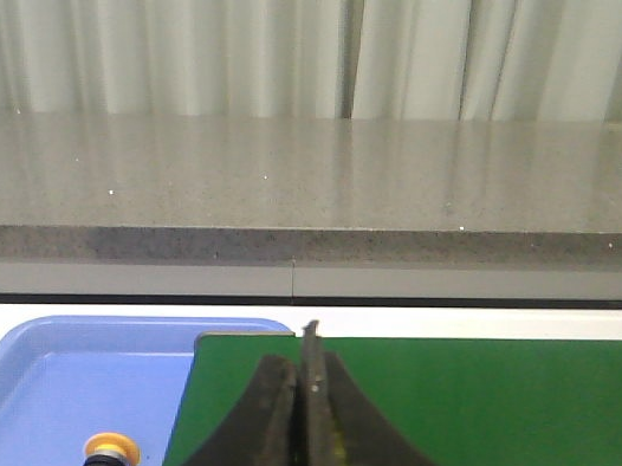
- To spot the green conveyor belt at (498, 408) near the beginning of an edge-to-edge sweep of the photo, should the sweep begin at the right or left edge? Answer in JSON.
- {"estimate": "right"}
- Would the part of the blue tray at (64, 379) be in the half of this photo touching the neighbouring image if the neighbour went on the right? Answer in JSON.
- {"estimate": "no"}
